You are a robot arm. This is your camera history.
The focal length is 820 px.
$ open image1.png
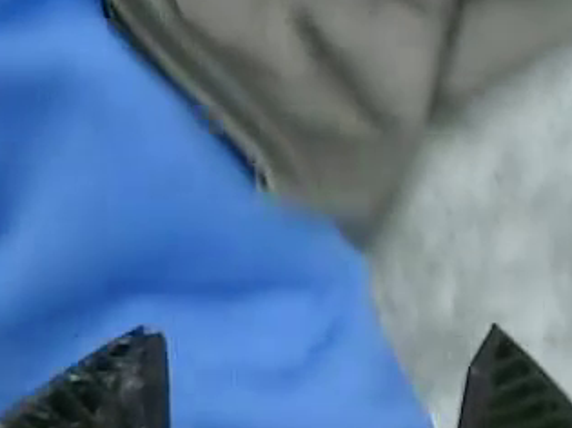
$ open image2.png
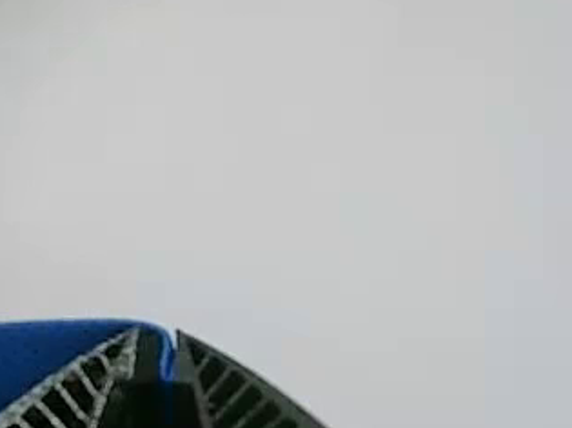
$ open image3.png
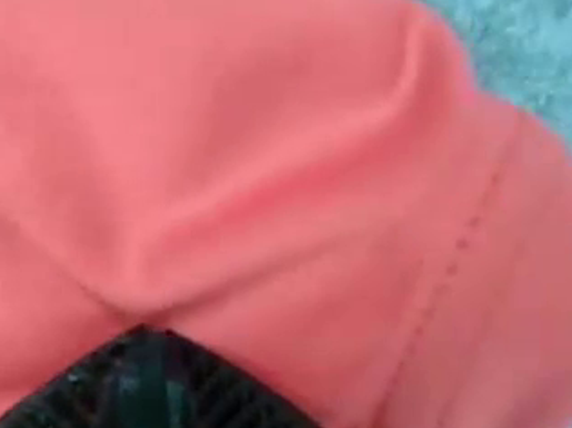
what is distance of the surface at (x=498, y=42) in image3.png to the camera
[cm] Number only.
12.4

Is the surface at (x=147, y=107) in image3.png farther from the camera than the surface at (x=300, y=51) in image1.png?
No

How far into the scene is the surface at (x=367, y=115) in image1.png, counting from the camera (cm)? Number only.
21.4

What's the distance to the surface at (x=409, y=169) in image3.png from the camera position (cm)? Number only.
12.6

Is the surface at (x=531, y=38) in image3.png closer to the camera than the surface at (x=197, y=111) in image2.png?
Yes

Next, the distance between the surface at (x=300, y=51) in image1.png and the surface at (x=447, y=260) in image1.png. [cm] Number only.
6.9

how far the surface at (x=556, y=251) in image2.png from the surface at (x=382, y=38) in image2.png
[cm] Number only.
22.9

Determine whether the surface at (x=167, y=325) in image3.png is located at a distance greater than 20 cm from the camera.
No

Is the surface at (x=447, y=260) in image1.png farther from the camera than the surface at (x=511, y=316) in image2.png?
No

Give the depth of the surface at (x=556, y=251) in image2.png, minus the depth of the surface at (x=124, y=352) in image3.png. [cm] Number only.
43.5

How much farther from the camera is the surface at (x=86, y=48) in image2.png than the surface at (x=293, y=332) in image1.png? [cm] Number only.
65.7

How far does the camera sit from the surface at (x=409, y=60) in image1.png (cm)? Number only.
21.5

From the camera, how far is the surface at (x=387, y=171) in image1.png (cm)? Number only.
22.0

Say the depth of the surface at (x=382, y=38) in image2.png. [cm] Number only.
68.3

